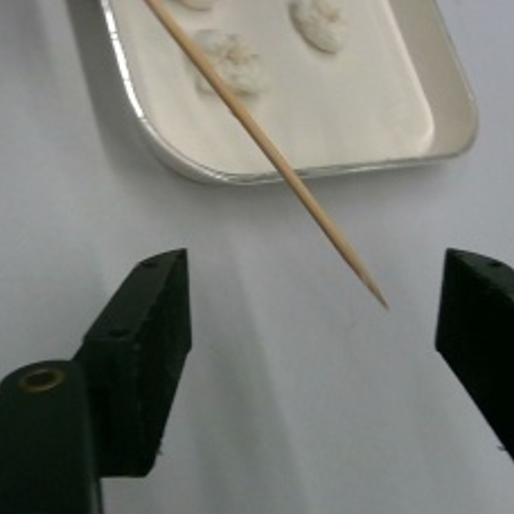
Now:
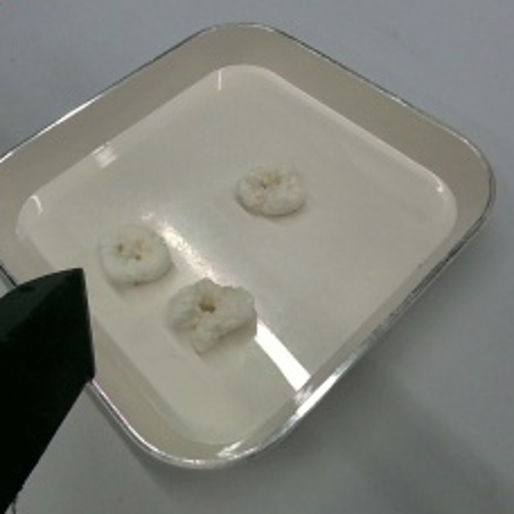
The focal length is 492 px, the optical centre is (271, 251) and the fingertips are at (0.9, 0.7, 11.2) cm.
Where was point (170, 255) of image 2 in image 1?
[215, 0]
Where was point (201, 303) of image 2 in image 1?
[230, 50]
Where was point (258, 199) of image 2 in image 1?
[310, 18]
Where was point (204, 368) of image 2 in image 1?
[195, 104]
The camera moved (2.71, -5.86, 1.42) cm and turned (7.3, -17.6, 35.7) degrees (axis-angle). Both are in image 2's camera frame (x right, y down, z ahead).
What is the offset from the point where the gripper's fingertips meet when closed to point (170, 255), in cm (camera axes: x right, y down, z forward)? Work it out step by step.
In image 1: (215, 0)
Lens distortion: small
Corrected for the turn = (215, 0) rotated by (-7.3, 17.6, -35.7) degrees = (248, 106)
Disparity in y = 106 - 255 = -149 px
Pixels from centre = 106 - 251 = -145 px
Depth = (focal length * move down - pixels from centre * move ahead) / disparity = (492 * (-5.86) - (-145) * 1.42) / (-149) = (-2883.12 - (-205.9)) / (-149) = -2677.22 / (-149) = 18.0 cm
Right of the camera = (x - centre x) * depth / focal length = (170 - 271) * 18.0 / 492 = -3.7 cm
Down from the camera = (y - centre y) * depth / focal length = (255 - 251) * 18.0 / 492 = 0.1 cm
Offset = (right, down, depth) - fingertips = (-3.7, 0.1, 18.0) - (0.9, 0.7, 11.2) = (-4.6, -0.6, 6.8) cm
Between the fingers? no
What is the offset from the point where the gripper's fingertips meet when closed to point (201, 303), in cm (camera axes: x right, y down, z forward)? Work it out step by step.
In image 1: (230, 50)
Lens distortion: small
Corrected for the turn = (230, 50) rotated by (-7.3, 17.6, -35.7) degrees = (285, 132)
Disparity in y = 132 - 303 = -171 px
Pixels from centre = 132 - 251 = -119 px
Depth = (focal length * move down - pixels from centre * move ahead) / disparity = (492 * (-5.86) - (-119) * 1.42) / (-171) = (-2883.12 - (-168.98)) / (-171) = -2714.14 / (-171) = 15.9 cm
Right of the camera = (x - centre x) * depth / focal length = (201 - 271) * 15.9 / 492 = -2.3 cm
Down from the camera = (y - centre y) * depth / focal length = (303 - 251) * 15.9 / 492 = 1.7 cm
Offset = (right, down, depth) - fingertips = (-2.3, 1.7, 15.9) - (0.9, 0.7, 11.2) = (-3.2, 1.0, 4.7) cm
Between the fingers? no
